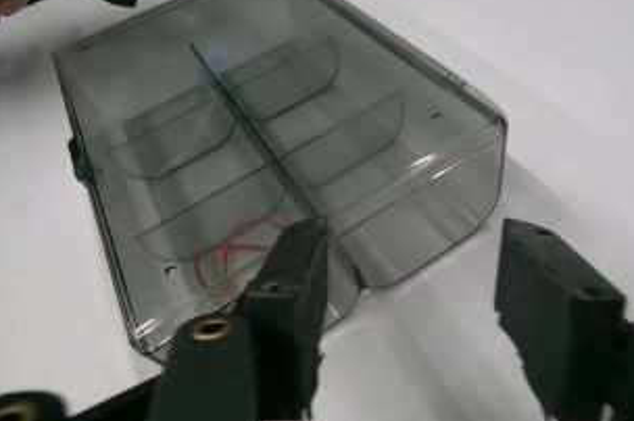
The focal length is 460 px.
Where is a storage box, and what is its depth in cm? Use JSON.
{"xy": [263, 115], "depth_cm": 23.3}
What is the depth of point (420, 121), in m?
0.188
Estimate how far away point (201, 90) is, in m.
0.261
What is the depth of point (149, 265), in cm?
16.5
